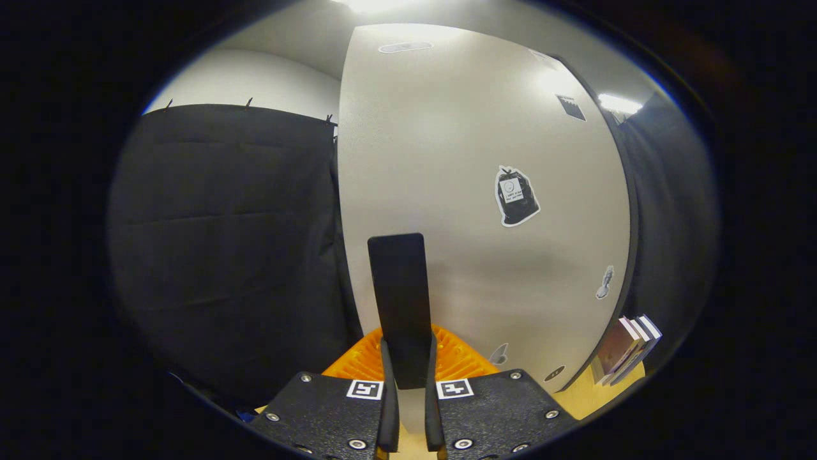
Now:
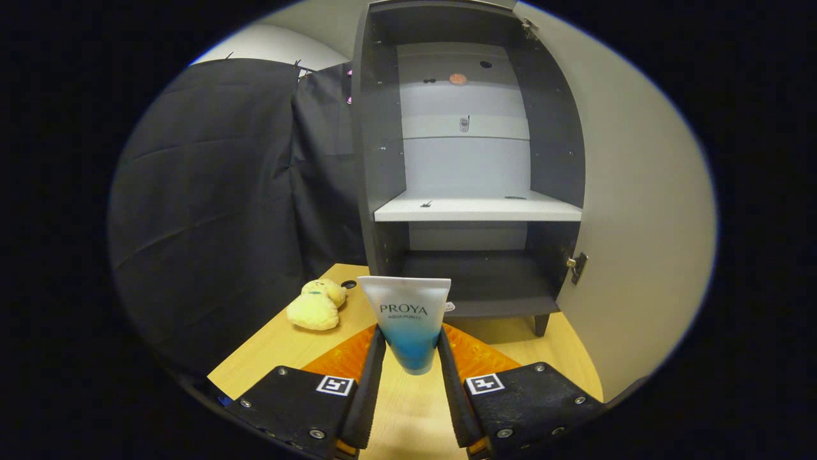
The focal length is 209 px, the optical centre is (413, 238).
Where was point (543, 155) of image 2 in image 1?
hidden
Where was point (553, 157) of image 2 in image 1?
hidden
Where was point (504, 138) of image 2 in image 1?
hidden
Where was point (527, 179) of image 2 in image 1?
hidden
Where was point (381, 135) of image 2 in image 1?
hidden
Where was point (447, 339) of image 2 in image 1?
on the gripper
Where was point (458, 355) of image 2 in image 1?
on the gripper
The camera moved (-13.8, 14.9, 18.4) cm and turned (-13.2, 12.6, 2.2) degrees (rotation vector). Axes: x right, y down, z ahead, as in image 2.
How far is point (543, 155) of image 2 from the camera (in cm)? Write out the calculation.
Match in image 1: hidden, so can't triangulate
Depth by eye ≈ 38.8 cm
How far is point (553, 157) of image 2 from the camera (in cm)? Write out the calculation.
Match in image 1: hidden, so can't triangulate
Depth by eye ≈ 34.0 cm
